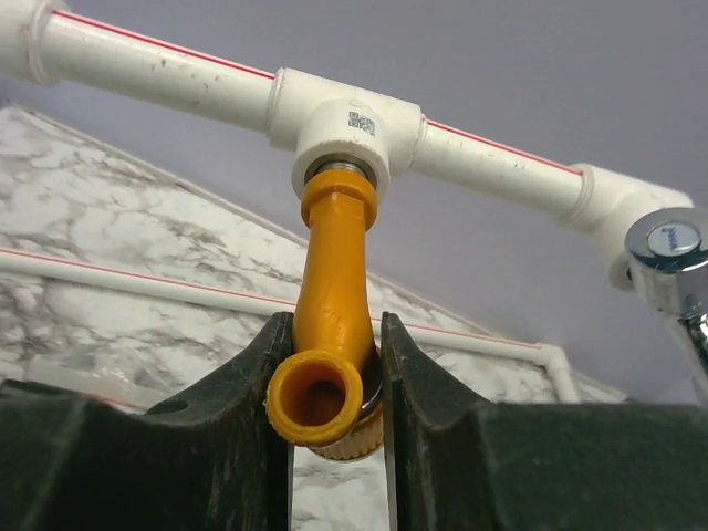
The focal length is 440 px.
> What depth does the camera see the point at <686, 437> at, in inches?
1.3in
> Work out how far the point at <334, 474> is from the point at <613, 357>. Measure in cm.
46.2cm
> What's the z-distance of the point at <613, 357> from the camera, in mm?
651mm
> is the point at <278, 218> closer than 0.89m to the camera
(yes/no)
yes
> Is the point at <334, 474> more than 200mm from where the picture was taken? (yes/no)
yes
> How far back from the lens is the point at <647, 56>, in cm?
41.0cm
